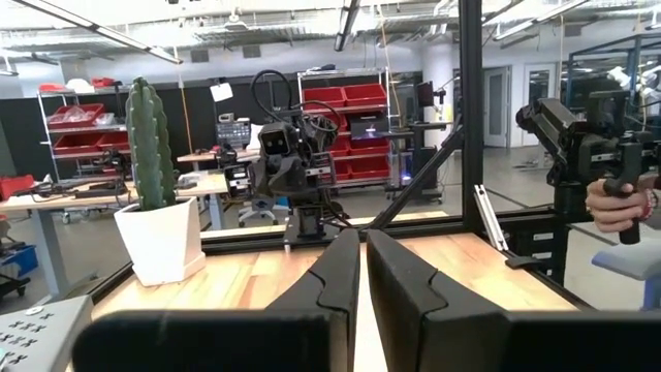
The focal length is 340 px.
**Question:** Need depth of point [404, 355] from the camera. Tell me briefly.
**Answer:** Depth: 7 cm.

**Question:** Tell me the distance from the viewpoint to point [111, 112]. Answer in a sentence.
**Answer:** Its depth is about 416 cm.

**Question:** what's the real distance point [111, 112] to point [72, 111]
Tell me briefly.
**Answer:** Close to 42 cm.

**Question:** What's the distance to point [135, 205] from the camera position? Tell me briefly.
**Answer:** 64 cm, roughly.

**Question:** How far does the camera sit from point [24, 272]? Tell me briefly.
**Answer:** About 258 cm.

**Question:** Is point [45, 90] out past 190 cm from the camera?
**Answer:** Yes.

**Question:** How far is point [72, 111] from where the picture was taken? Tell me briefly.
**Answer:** Somewhere near 406 cm.

